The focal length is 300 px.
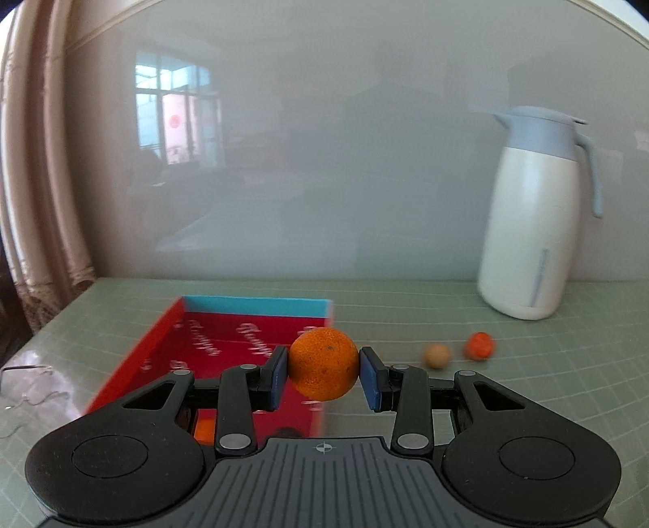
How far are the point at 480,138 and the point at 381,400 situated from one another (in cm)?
41.2

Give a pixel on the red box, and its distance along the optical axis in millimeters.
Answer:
(226, 345), 318 millimeters

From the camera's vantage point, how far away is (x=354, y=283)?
44.5cm

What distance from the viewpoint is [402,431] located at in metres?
0.065

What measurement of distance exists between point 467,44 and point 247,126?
352mm

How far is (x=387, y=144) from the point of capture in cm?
38.8

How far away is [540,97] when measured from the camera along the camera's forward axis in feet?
1.014

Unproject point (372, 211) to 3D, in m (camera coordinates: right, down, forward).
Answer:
(0.072, -0.099, 0.432)

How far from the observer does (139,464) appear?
46mm

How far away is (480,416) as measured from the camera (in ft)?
0.215

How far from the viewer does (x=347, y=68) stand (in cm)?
34.7

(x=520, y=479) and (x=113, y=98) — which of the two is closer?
(x=520, y=479)

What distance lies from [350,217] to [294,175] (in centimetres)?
10.3

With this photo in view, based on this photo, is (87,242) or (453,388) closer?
(453,388)

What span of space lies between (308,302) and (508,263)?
0.798 feet

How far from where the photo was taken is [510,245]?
0.311m

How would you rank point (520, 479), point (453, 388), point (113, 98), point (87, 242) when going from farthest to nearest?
point (87, 242), point (113, 98), point (453, 388), point (520, 479)

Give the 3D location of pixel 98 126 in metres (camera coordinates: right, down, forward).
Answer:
(-0.441, -0.301, 0.414)
